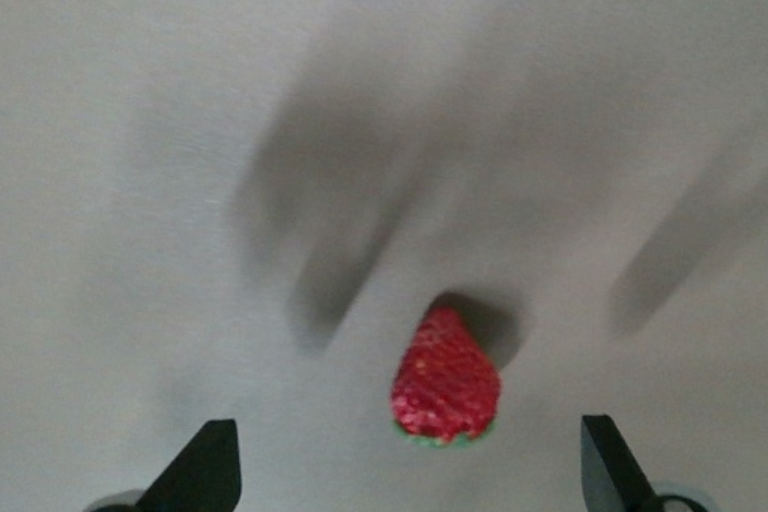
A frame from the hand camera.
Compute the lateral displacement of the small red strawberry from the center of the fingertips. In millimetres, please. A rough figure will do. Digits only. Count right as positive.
9
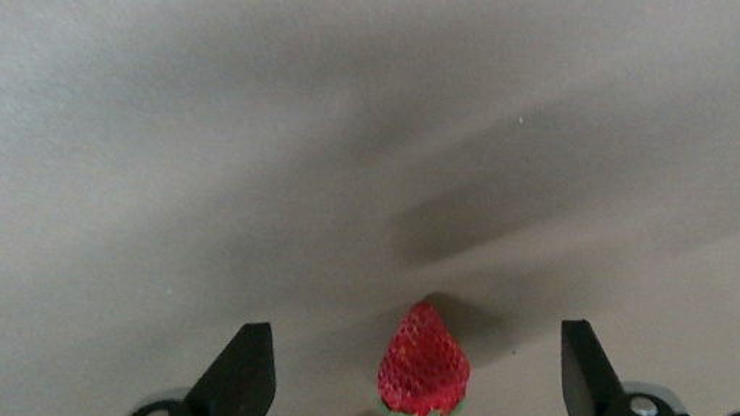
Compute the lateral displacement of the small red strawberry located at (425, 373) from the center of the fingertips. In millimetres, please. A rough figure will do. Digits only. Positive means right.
1
